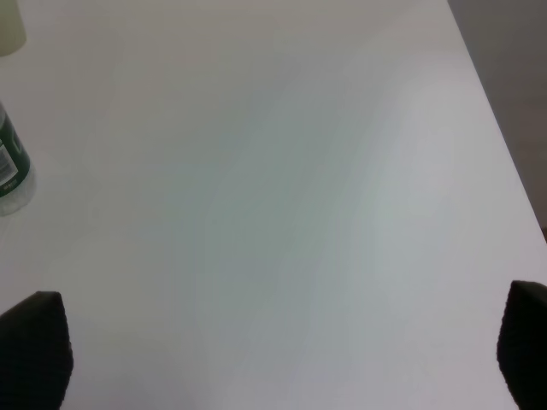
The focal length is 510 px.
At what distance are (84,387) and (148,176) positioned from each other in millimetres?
176

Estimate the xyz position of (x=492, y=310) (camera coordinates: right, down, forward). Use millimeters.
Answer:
(162, 75, 381)

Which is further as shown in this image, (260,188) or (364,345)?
(260,188)

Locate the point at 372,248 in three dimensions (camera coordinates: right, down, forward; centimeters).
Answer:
(7.9, 3.2, 40.6)

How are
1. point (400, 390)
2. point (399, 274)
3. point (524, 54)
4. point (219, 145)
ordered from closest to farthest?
point (400, 390), point (399, 274), point (219, 145), point (524, 54)

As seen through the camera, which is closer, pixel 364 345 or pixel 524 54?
pixel 364 345

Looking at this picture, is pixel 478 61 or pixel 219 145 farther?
pixel 478 61

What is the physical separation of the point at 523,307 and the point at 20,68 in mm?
517

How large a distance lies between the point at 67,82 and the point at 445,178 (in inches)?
14.33

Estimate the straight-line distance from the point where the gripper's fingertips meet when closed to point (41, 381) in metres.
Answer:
0.053

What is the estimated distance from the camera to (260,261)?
0.392 metres

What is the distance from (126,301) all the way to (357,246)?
17.9 centimetres

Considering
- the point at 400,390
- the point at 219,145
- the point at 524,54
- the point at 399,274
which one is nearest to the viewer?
the point at 400,390

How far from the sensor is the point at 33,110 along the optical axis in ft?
1.548

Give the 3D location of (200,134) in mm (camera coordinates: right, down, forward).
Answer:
(-65, -67, 468)

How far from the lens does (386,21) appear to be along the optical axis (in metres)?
0.595

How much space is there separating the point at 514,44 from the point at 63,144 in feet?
2.194

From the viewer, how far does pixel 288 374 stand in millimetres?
342

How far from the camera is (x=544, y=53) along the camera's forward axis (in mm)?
811

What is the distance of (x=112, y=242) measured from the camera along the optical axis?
0.394 m

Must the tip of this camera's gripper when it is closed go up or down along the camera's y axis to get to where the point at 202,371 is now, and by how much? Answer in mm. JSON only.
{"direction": "down", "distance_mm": 77}

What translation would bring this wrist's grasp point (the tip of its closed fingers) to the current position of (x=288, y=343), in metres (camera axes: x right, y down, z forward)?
(0.007, 0.062, 0.234)

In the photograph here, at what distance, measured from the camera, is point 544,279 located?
401 millimetres

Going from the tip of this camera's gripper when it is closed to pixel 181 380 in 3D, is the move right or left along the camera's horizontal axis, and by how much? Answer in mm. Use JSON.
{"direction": "left", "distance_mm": 63}

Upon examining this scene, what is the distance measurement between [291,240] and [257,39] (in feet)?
0.853

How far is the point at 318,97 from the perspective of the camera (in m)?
0.510

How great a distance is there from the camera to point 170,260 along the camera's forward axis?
1.271 ft
